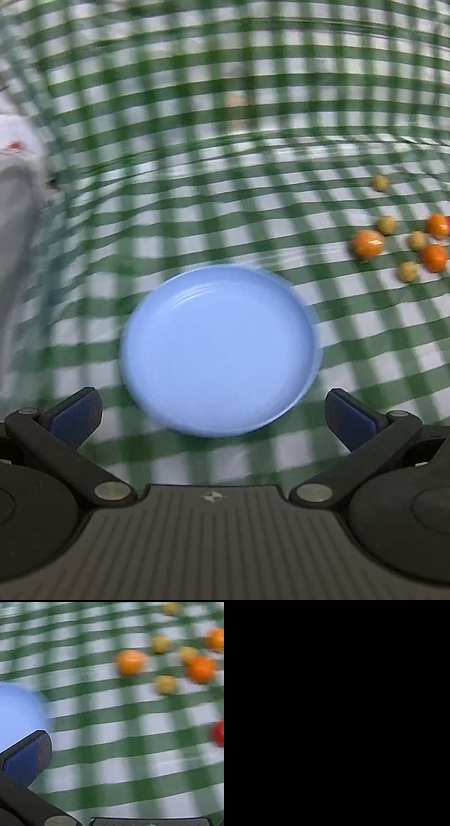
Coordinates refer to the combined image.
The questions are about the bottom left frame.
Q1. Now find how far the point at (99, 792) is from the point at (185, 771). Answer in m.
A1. 0.096 m.

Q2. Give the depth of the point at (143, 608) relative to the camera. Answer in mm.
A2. 545 mm.

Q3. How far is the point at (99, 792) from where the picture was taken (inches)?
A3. 12.9 in.

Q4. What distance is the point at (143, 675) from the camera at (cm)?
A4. 43.7 cm.

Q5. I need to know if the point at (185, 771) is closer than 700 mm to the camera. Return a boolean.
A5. True

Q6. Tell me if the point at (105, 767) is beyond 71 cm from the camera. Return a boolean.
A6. False

